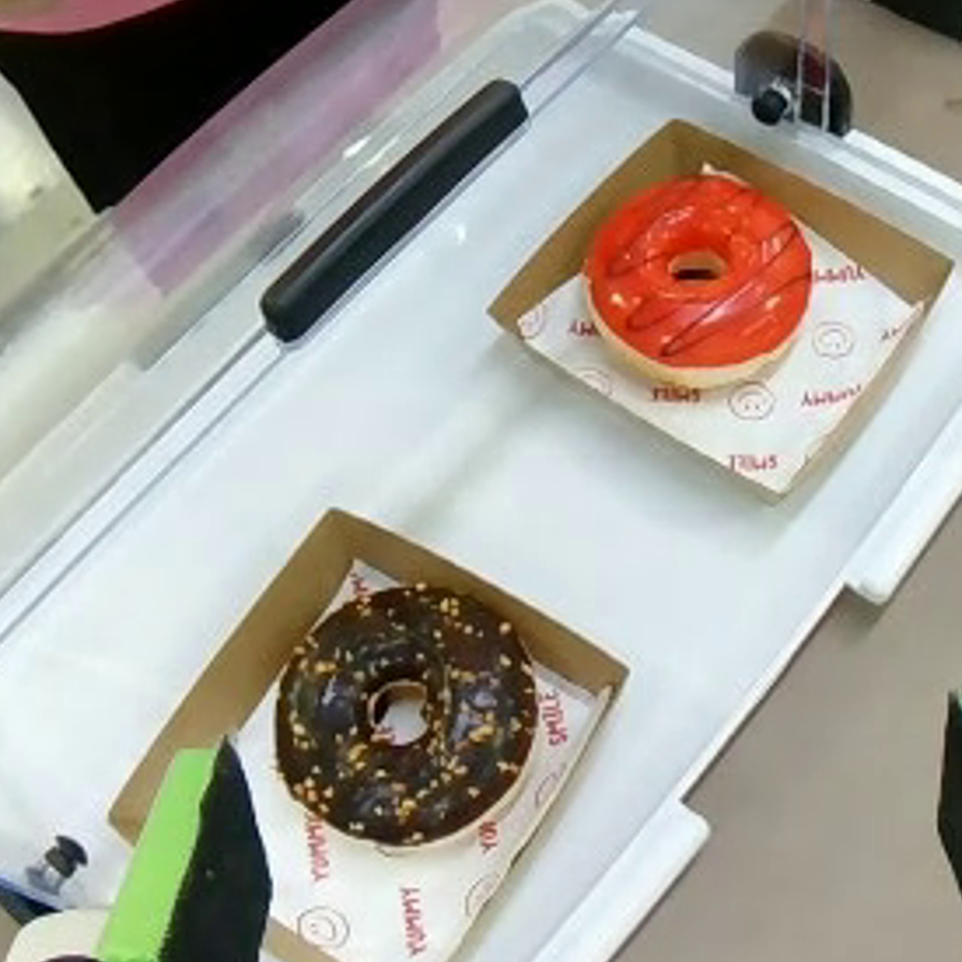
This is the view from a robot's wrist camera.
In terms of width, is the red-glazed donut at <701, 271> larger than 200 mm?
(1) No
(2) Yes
1
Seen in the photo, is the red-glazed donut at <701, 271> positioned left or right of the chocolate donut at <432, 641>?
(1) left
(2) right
2
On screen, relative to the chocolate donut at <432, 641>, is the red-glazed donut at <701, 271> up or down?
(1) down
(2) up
2
